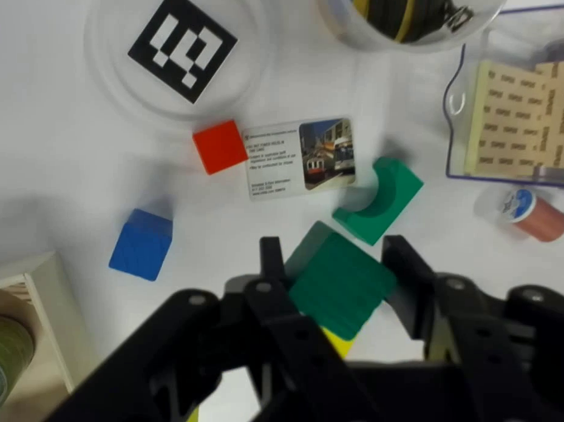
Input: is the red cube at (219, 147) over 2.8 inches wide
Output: Nope
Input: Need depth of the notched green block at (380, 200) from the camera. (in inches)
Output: I'd estimate 13.5 inches.
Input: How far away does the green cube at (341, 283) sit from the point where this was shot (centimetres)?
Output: That's 15.0 centimetres.
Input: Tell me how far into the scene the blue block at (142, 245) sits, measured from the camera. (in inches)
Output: Approximately 10.4 inches.
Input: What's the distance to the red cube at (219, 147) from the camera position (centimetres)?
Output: Maybe 29.8 centimetres.
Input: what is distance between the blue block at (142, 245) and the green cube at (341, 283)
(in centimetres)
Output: Around 14.8 centimetres, point to point.
